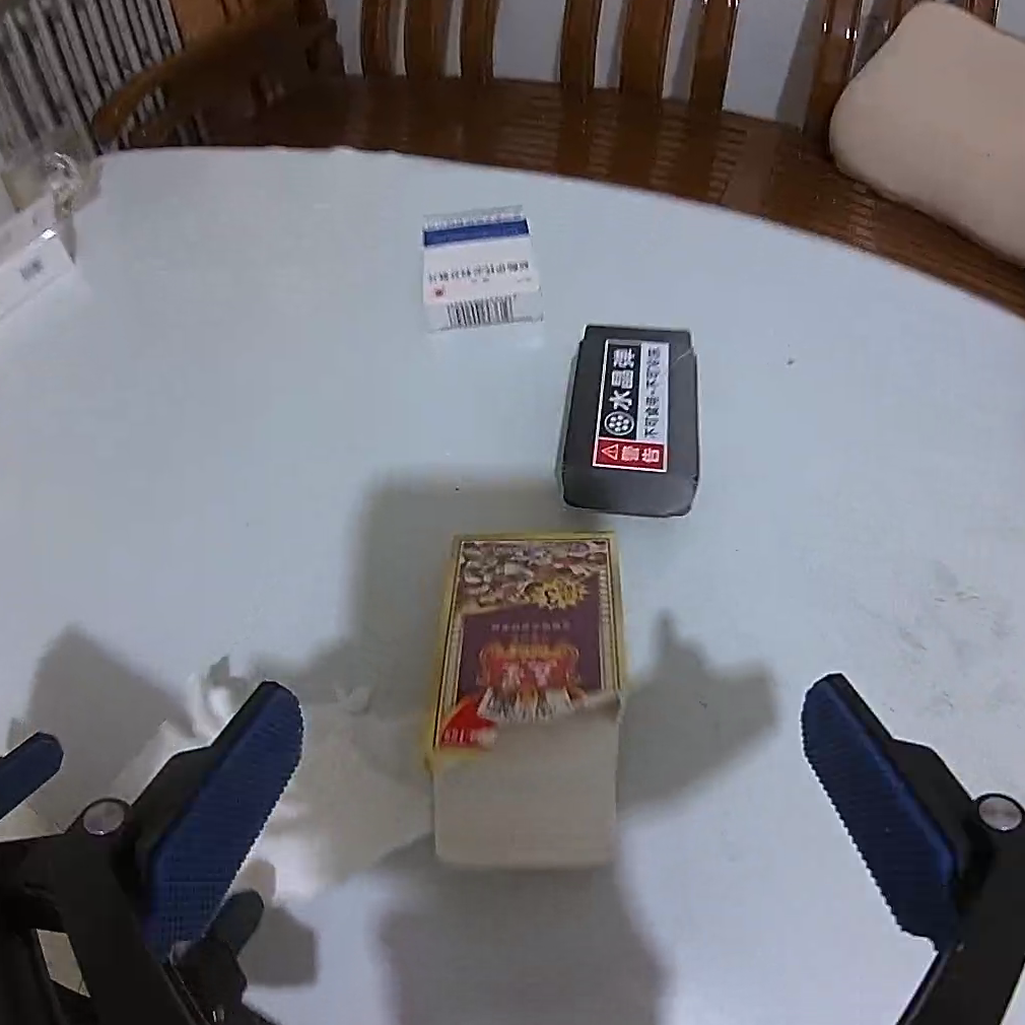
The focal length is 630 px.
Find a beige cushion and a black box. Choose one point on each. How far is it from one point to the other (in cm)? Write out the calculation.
Beige cushion: pixel (959, 131), depth ≈ 66.5 cm
Black box: pixel (631, 420), depth ≈ 24.5 cm
Difference across the image ≈ 78.8 cm
Depth difference = 66.5 - 24.5 = 42.0 cm
Total distance = √(difference across the image² + depth difference²) = √(78.8² + 42.0²) = 89.3 cm
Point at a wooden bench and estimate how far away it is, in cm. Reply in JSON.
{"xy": [660, 45], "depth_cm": 88.4}
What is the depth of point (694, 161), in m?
0.84
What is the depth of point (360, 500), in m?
0.26
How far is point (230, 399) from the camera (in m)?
0.29
